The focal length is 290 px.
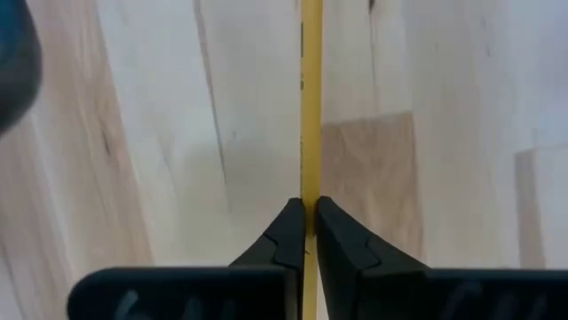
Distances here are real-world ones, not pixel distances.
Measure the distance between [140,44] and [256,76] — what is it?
0.054 meters

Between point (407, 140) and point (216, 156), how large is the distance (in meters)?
0.088

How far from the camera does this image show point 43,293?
14.7 centimetres

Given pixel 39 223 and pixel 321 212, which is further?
pixel 39 223

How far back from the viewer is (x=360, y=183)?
0.133m

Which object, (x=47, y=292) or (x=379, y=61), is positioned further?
(x=47, y=292)

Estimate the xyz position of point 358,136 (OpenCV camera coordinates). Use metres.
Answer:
(0.033, -0.012, 0.130)

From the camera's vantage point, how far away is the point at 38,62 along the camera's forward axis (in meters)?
0.131

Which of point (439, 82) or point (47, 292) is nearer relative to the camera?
point (439, 82)

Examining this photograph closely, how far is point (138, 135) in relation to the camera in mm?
134

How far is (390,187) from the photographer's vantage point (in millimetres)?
133

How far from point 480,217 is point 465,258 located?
2.1cm

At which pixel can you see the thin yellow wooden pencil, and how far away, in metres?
[310, 116], 0.098 metres

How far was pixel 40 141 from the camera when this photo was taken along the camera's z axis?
0.136 m

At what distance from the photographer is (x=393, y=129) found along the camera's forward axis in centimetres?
12.9

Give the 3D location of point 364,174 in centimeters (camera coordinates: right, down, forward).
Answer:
(3.6, 0.5, 13.3)

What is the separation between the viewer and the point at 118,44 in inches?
5.06

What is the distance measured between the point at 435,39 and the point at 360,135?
0.052 m
